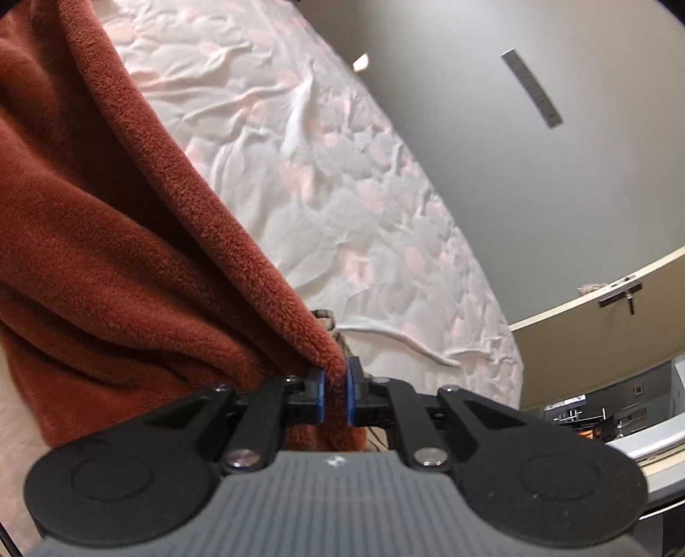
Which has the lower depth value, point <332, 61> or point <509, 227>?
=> Point <332, 61>
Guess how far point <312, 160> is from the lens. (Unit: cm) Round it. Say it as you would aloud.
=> Forty-nine centimetres
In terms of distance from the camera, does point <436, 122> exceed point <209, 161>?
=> Yep
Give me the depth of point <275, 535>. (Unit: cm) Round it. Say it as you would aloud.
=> Four centimetres
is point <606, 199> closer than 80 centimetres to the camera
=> Nope
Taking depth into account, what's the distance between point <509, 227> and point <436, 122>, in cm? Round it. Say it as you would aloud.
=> Sixty-five centimetres
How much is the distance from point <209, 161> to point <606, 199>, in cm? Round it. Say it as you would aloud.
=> One hundred sixty-nine centimetres
